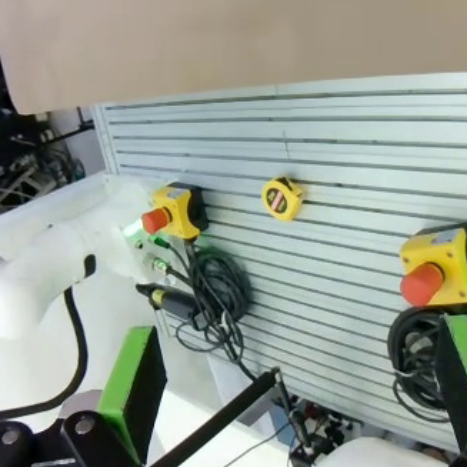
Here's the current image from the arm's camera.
Test: the tape measure width greater than 100 mm? Nope.
what depth is the tape measure at About 724 mm.
